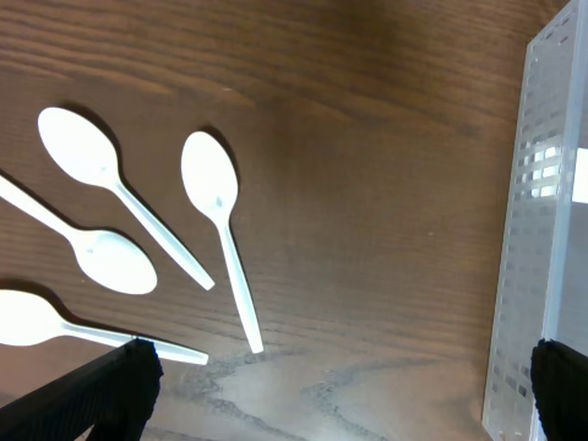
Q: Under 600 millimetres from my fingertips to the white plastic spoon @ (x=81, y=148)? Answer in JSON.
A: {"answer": true}
